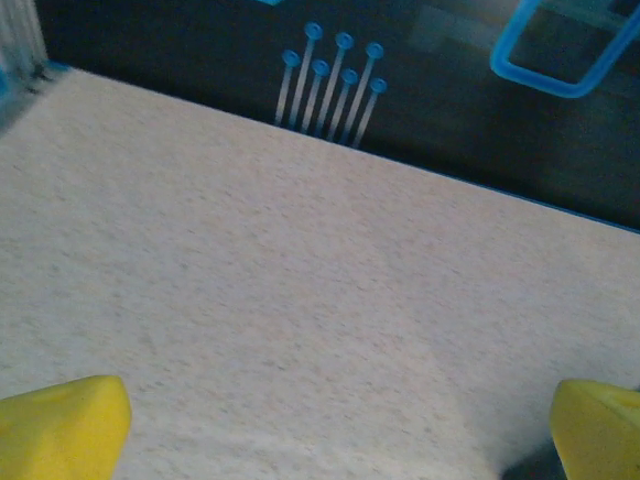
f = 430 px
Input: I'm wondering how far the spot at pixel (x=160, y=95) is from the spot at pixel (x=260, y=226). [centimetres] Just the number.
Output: 24.4
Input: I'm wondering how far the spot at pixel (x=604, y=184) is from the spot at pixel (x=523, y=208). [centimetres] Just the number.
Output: 12.9
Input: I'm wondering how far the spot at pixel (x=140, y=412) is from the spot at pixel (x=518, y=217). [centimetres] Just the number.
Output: 50.2
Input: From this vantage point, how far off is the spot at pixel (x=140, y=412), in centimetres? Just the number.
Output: 31.2
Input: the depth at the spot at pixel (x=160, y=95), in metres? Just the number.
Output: 0.553
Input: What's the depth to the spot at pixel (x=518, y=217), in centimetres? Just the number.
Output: 57.3
